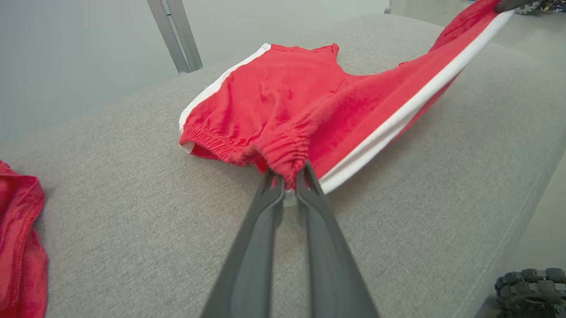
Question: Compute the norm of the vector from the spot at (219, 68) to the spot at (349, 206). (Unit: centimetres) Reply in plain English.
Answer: The vector from the spot at (219, 68) to the spot at (349, 206) has a length of 32.8 cm.

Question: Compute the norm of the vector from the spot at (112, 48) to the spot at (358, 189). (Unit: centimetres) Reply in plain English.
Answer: The vector from the spot at (112, 48) to the spot at (358, 189) has a length of 66.9 cm.

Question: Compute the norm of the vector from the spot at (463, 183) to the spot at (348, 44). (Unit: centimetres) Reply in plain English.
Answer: The vector from the spot at (463, 183) to the spot at (348, 44) has a length of 32.0 cm.

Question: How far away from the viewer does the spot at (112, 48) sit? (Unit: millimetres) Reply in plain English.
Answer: The estimated depth of the spot at (112, 48) from the camera is 532 mm.

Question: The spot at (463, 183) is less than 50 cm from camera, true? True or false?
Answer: true

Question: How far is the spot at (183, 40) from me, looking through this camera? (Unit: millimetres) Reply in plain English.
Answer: From the viewpoint of this photo, the spot at (183, 40) is 615 mm away.

